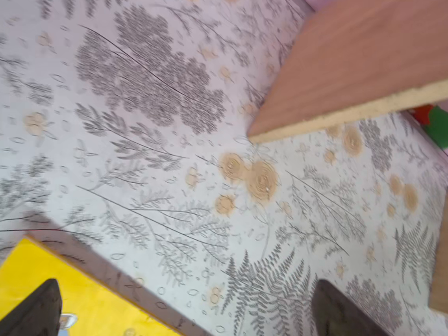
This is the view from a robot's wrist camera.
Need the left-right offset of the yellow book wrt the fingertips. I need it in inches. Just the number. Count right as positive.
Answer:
-2.3
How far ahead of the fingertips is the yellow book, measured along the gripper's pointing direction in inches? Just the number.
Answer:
2.2
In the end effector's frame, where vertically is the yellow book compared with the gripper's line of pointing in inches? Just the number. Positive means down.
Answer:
+4.8
